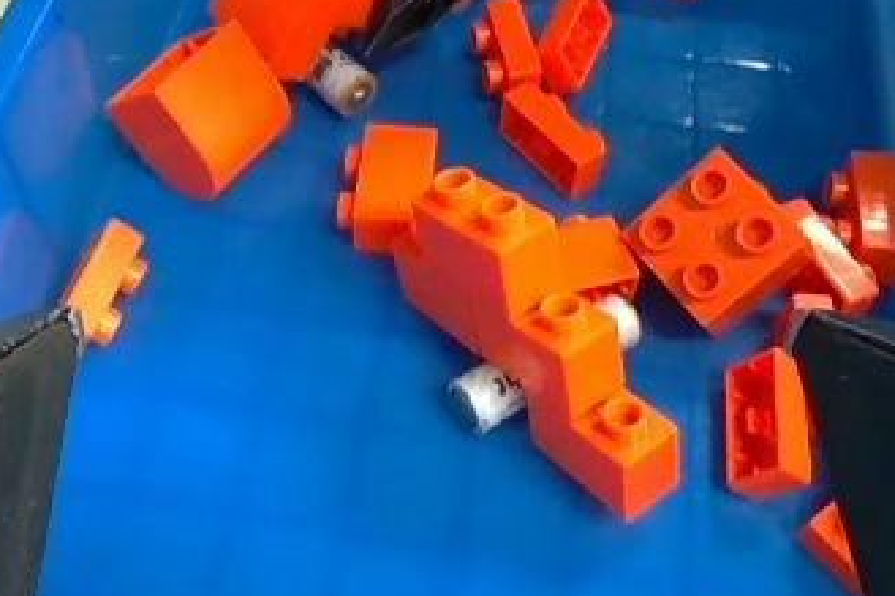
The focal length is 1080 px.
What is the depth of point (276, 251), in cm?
26.0
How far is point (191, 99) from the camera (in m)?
0.25
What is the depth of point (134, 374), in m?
0.24
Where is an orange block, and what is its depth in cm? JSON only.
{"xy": [202, 110], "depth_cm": 25.2}
